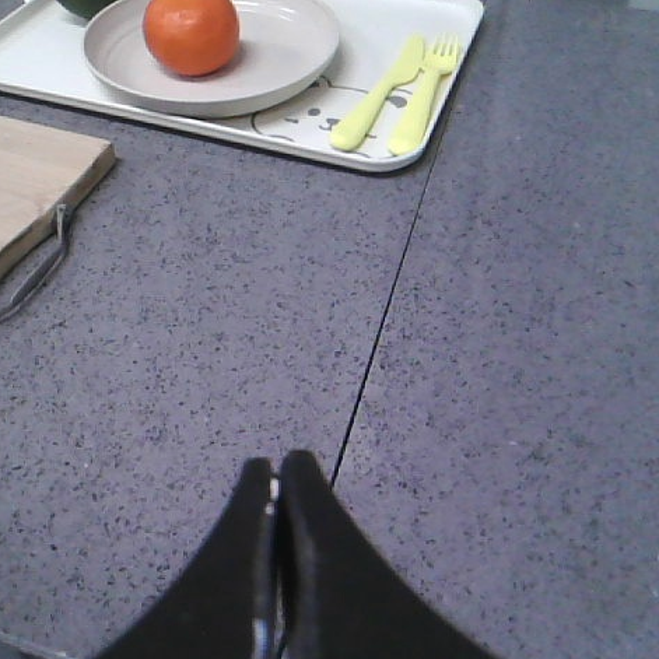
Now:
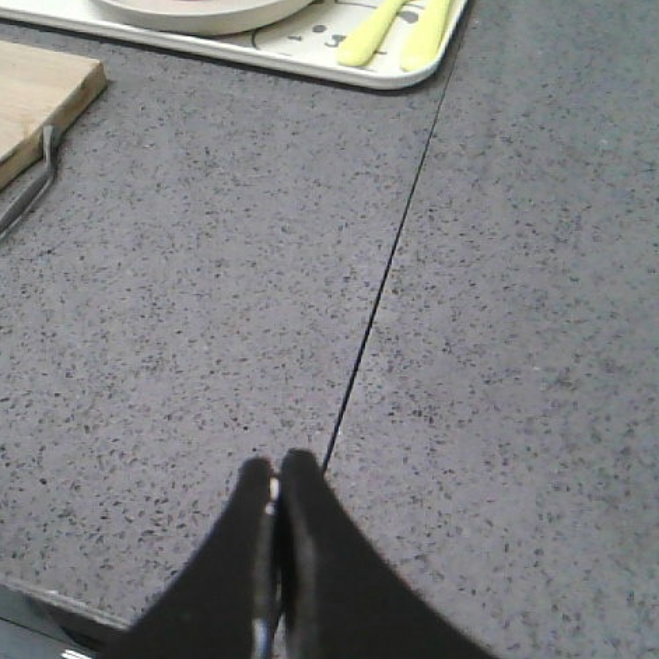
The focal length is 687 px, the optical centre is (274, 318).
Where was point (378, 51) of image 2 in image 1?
[369, 134]
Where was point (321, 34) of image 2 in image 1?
[315, 117]
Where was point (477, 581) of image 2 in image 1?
hidden
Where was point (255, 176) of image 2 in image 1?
[253, 254]
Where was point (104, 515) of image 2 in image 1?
[110, 580]
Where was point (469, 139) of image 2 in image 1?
[452, 220]
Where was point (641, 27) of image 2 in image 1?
[612, 114]
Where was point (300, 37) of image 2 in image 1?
[296, 119]
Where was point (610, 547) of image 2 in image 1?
[578, 616]
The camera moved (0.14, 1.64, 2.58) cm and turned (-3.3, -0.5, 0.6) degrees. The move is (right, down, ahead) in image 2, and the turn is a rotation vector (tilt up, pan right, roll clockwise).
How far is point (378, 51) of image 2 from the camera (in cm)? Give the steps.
In image 1: (369, 134)
Lens distortion: small
Without the rotation = (369, 134) rotated by (3.3, 0.5, -0.6) degrees = (375, 90)
Shift in y = 90 − 51 = 39 px
Pixels from centre = 90 − 318 = -228 px
Depth = (focal length × move down − pixels from centre × move ahead) ÷ shift = (687 × 1.64 − (-228) × 2.58) ÷ 39 = (1126.68 − (-588.24)) ÷ 39 = 1714.92 ÷ 39 = 44.0 cm
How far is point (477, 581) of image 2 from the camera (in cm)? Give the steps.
In image 1: hidden, so can't triangulate
Estimated depth ≈ 24.2 cm
